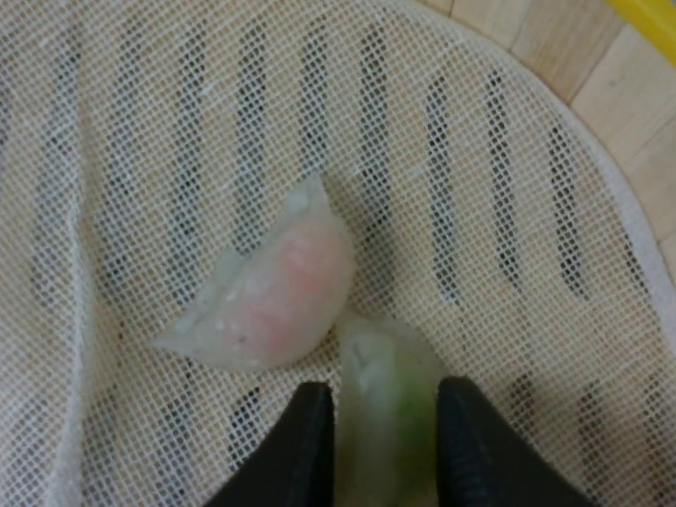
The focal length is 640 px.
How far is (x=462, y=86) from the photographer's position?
0.473 ft

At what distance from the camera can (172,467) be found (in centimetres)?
12.8

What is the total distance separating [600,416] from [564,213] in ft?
0.142

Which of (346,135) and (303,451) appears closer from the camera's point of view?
(303,451)

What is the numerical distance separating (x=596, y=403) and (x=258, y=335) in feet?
0.230

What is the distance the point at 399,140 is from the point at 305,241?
0.033 metres

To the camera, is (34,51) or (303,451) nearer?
(303,451)

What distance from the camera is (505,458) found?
0.281 ft

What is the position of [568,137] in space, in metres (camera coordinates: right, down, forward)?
(0.051, -0.025, 0.139)

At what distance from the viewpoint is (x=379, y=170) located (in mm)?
141

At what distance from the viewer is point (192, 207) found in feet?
0.458

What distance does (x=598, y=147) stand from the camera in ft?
0.448

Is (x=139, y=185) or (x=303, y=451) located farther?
(x=139, y=185)

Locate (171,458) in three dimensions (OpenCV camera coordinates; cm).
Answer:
(-3.3, 4.1, 12.8)

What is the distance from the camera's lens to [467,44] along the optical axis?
0.477 ft

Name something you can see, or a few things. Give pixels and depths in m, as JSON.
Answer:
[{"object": "green dumpling", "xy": [384, 395], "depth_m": 0.119}]

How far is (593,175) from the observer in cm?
13.7

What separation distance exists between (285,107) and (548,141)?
0.059 metres
